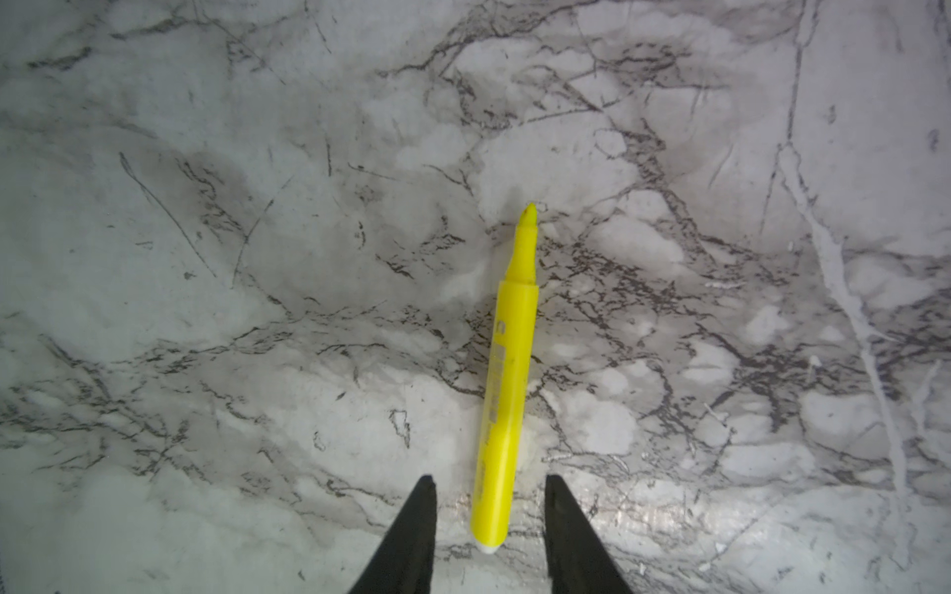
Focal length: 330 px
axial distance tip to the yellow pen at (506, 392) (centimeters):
3.0
